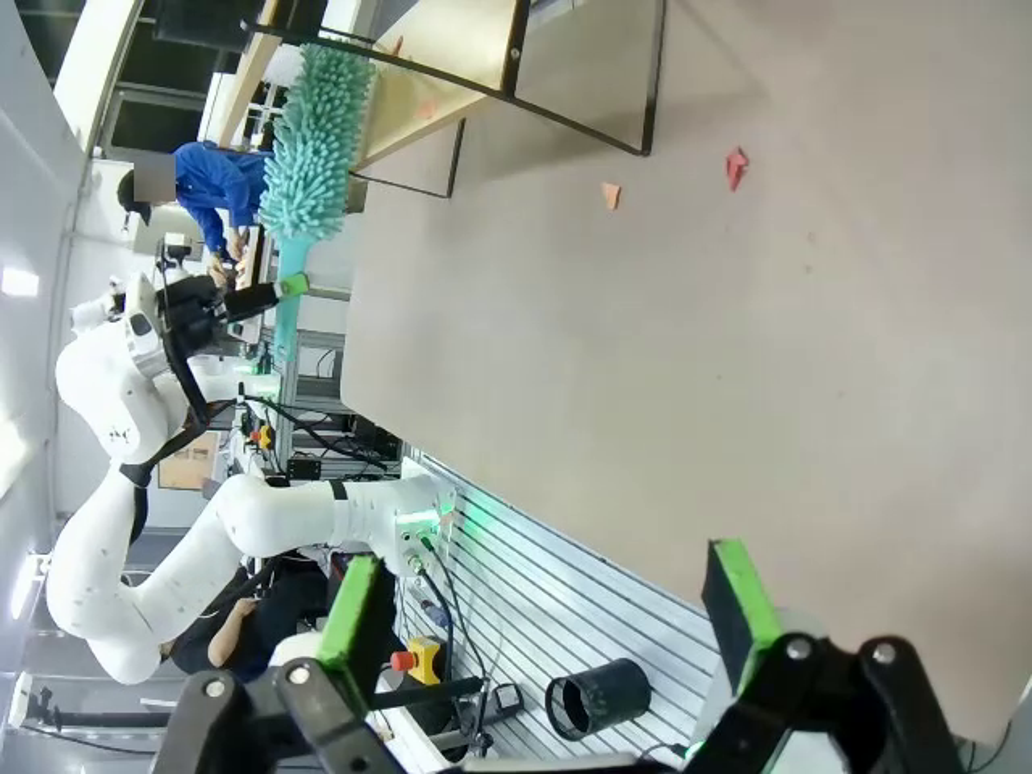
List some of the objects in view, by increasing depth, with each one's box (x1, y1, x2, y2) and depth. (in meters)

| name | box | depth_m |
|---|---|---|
| red paper scrap | [726, 147, 750, 192] | 0.409 |
| orange paper scrap | [601, 182, 622, 211] | 0.529 |
| black cylindrical cup | [545, 658, 651, 742] | 0.639 |

